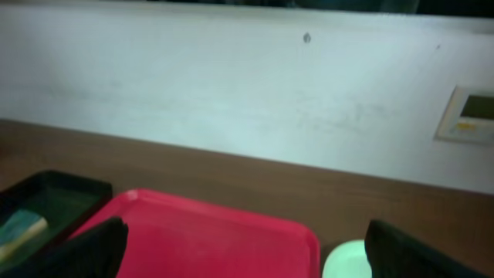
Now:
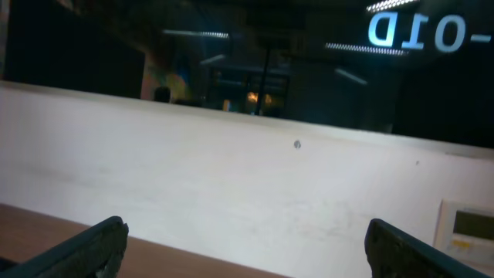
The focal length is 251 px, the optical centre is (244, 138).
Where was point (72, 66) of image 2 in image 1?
out of view
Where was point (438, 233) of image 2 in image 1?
[444, 118]
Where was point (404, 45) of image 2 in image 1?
out of view
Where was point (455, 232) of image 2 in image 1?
[462, 115]
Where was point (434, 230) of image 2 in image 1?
[442, 115]
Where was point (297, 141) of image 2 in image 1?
[307, 34]
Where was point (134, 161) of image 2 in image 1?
[141, 70]
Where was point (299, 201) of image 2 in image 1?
[308, 97]
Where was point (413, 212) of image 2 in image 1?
[423, 100]
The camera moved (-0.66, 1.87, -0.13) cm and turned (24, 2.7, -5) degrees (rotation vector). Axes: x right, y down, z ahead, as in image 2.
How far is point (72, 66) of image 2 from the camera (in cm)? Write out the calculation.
Match in image 1: out of view, so can't triangulate
Depth: about 81.0 cm
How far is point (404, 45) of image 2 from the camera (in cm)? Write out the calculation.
Match in image 1: out of view, so can't triangulate
Depth: about 61.5 cm
